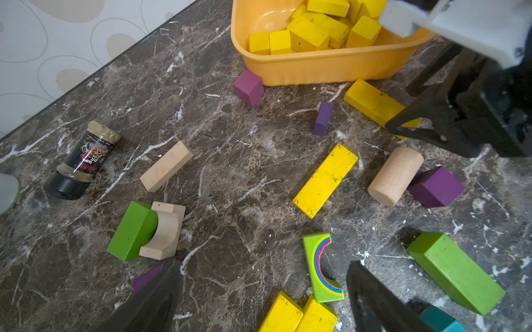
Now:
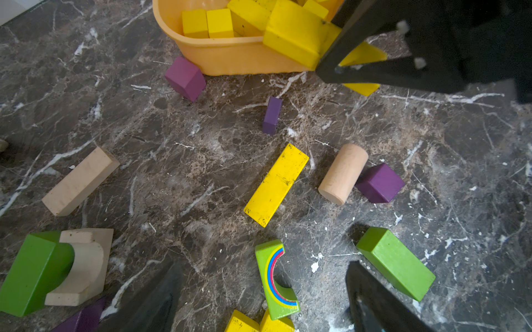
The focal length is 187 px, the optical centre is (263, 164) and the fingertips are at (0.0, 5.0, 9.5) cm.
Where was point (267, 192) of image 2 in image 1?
[316, 186]
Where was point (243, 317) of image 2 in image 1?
[288, 298]
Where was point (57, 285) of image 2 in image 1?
[146, 243]
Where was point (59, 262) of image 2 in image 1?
[149, 225]
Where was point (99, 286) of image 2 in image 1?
[173, 250]
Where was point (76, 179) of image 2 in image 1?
[163, 164]
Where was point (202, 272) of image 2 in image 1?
[253, 252]
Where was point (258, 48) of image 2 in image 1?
[313, 61]
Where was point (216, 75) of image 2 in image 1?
[273, 85]
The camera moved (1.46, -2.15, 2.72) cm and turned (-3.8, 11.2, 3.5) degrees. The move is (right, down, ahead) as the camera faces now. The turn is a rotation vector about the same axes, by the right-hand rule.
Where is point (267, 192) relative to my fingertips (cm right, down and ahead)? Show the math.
In image 1: (316, 186)
Lens distortion: small
Corrected for the turn = (316, 186) rotated by (3.8, -11.2, -3.5) degrees = (279, 171)
Shift in y = 171 − 192 = -21 px
Pixels from centre = 171 − 164 = 7 px
Depth = (focal length × move down − pixels from centre × move ahead) ÷ shift = (187 × (-2.15) − 7 × 2.72) ÷ (-21) = (-402.05 − 19.04) ÷ (-21) = -421.09 ÷ (-21) = 20.1 cm
Right of the camera ≈ 0.4 cm
Down from the camera ≈ 2.7 cm
From the fingertips = (right, down, depth) − fingertips = (0.4, 2.7, 20.1) − (0.0, 5.0, 9.5) = (0.4, -2.3, 10.6) cm
Is that point where the fingertips would close? no
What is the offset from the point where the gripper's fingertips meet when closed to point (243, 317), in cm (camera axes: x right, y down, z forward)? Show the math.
In image 1: (288, 298)
Lens distortion: small
Corrected for the turn = (288, 298) rotated by (3.8, -11.2, -3.5) degrees = (258, 278)
Shift in y = 278 − 317 = -39 px
Pixels from centre = 278 − 164 = 114 px
Depth = (focal length × move down − pixels from centre × move ahead) ÷ shift = (187 × (-2.15) − 114 × 2.72) ÷ (-39) = (-402.05 − 310.08) ÷ (-39) = -712.13 ÷ (-39) = 18.3 cm
Right of the camera ≈ -2.0 cm
Down from the camera ≈ 14.1 cm
From the fingertips = (right, down, depth) − fingertips = (-2.0, 14.1, 18.3) − (0.0, 5.0, 9.5) = (-2.0, 9.1, 8.8) cm
Is that point where the fingertips would close? no
